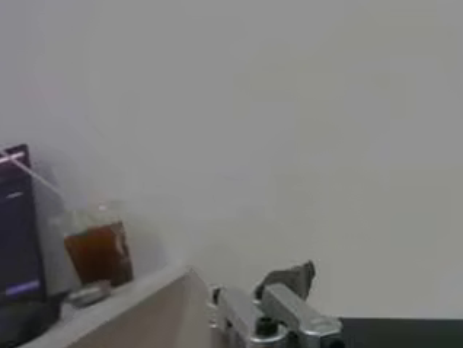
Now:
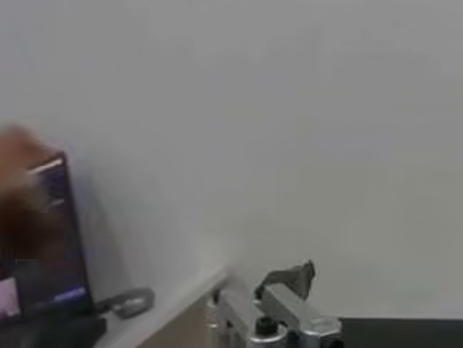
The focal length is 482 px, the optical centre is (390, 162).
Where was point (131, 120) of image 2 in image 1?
[98, 116]
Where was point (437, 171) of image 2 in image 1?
[393, 175]
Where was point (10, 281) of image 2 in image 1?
out of view
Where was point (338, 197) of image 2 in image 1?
[298, 197]
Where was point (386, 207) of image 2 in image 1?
[344, 208]
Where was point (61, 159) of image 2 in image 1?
[22, 152]
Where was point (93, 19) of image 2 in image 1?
[65, 17]
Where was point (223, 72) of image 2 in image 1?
[192, 73]
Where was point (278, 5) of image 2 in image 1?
[248, 12]
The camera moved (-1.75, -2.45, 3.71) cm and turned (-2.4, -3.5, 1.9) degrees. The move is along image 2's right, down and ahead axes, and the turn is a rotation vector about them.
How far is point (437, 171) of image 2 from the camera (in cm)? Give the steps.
Match in image 1: (393, 175)
Lens distortion: small
Corrected for the turn = (393, 175) rotated by (2.4, 3.5, -1.9) degrees = (423, 154)
Disparity in y = 154 - 171 = -17 px
Pixels from centre = 154 - 162 = -8 px
Depth = (focal length × move down - pixels from centre × move ahead) / disparity = (482 × (-2.45) - (-8) × 3.71) / (-17) = (-1180.9 - (-29.68)) / (-17) = -1151.22 / (-17) = 67.7 cm
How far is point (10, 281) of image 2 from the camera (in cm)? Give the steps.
Match in image 1: out of view, so can't triangulate
Depth ≈ 75.0 cm
